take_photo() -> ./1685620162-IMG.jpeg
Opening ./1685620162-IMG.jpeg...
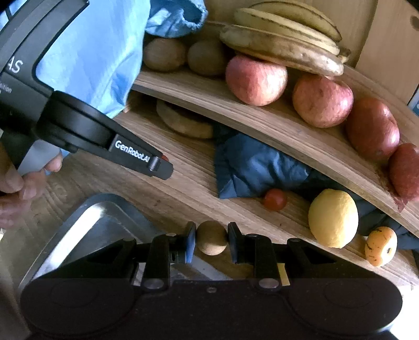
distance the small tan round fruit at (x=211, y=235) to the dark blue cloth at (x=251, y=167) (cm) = 9.0
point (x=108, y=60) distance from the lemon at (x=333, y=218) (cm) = 29.3
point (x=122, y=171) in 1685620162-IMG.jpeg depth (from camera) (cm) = 22.2
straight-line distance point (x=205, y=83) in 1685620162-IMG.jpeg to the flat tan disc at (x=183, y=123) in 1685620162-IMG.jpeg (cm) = 5.8
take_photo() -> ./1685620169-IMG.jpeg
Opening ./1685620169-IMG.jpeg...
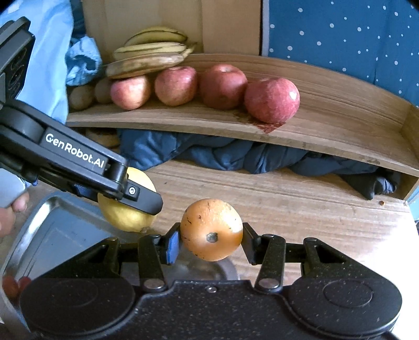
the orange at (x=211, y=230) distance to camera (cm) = 11.6
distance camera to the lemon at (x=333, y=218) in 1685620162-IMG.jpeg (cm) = 15.5
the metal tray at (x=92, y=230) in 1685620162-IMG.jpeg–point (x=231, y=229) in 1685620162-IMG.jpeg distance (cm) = 15.1
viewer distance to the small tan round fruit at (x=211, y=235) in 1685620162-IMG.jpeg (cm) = 13.4
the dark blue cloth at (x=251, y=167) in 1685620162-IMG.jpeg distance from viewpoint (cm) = 19.6
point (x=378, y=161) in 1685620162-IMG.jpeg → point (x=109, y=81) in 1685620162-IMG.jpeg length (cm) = 32.2
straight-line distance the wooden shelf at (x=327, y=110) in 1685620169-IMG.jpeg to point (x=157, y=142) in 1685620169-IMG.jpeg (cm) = 26.6
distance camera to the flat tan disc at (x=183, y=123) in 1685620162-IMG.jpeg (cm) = 24.0
